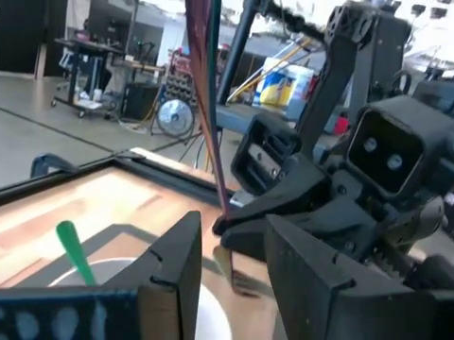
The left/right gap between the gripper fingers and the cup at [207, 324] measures 1.2 cm left.
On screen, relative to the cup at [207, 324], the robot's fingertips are higher.
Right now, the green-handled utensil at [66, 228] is 20.9 cm from the gripper tips.
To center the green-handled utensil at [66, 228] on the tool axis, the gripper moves 13.5 cm left and 8.1 cm down.
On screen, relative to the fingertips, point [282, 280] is lower.
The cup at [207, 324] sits 26.3 cm from the camera.
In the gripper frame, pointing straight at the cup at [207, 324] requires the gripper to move down.
